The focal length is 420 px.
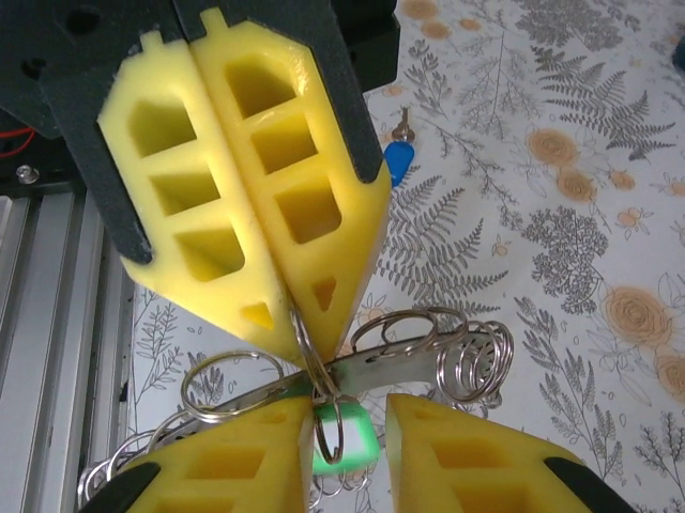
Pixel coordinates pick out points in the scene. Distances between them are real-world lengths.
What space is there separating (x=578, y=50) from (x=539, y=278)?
10.73 inches

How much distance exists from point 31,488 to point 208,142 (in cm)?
23.1

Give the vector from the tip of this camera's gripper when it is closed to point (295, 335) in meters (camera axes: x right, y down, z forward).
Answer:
(-0.010, -0.021, -0.016)

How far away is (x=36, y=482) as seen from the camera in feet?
0.681

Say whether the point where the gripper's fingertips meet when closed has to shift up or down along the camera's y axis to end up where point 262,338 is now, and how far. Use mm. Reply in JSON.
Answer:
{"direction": "up", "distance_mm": 20}

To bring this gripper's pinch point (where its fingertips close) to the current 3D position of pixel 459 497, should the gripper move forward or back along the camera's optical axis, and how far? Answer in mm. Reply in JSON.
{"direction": "back", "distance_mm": 36}

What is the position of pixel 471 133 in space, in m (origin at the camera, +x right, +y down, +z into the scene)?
(0.103, -0.101, 0.342)

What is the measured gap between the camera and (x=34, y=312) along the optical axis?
0.829 feet

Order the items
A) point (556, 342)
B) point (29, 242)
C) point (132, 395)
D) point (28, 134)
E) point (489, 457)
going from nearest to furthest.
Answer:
point (489, 457)
point (132, 395)
point (556, 342)
point (29, 242)
point (28, 134)

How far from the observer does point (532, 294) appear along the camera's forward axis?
0.268 meters

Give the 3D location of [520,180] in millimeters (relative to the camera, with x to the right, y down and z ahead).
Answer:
(133, -58, 317)

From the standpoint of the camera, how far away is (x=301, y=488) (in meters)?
0.074

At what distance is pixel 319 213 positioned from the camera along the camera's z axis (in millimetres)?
83

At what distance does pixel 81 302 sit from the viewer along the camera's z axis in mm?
258

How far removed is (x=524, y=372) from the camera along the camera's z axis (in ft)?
0.792

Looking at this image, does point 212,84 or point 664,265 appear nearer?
point 212,84

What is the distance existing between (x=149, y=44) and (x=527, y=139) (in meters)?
0.329

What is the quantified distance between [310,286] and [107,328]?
229 mm

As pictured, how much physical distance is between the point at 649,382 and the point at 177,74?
0.286 meters

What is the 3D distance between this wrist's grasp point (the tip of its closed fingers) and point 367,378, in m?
0.012

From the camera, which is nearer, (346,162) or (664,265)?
(346,162)

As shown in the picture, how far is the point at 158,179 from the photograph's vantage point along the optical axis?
0.245 ft

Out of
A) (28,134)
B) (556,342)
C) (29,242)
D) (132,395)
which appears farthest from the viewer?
(28,134)

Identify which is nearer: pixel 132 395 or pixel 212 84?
pixel 212 84

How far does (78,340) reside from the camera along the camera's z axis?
245 mm

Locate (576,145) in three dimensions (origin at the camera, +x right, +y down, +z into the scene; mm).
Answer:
(188, -90, 338)

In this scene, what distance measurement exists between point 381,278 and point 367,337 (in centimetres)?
4.1
